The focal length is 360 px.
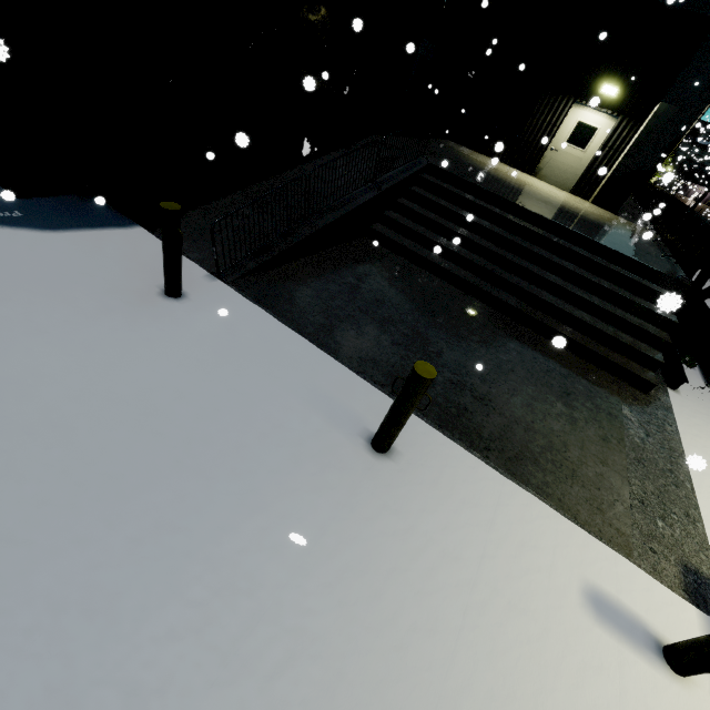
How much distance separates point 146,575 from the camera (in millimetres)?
2402

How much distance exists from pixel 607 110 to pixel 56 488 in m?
16.6

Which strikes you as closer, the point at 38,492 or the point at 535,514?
the point at 38,492

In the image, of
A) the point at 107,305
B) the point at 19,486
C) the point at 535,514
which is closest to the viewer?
the point at 19,486

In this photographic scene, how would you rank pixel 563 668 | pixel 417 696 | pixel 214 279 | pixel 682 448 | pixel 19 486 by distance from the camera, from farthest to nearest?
pixel 682 448 → pixel 214 279 → pixel 563 668 → pixel 19 486 → pixel 417 696

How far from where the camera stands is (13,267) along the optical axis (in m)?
4.12

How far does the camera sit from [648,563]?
12.5ft

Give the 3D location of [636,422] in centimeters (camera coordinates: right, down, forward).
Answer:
(459, 109, 579)

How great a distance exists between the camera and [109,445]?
2.94 meters

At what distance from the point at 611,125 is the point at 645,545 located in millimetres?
13655

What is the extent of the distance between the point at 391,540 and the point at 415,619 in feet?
1.87

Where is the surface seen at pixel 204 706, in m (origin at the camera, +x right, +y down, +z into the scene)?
(-0.86, 2.02, 2.04)

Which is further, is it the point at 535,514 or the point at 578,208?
the point at 578,208

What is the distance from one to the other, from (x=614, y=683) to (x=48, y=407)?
5.10m

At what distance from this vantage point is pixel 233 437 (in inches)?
131

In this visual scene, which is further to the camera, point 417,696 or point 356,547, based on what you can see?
point 356,547

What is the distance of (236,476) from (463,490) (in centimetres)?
225

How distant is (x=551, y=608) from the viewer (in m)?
3.06

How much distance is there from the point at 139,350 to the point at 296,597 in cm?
286

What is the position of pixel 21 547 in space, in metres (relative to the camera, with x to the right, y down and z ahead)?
(-2.17, 1.25, 2.31)

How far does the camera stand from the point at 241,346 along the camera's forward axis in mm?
4250

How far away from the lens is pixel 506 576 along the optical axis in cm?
315

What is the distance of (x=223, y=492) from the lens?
9.68 ft
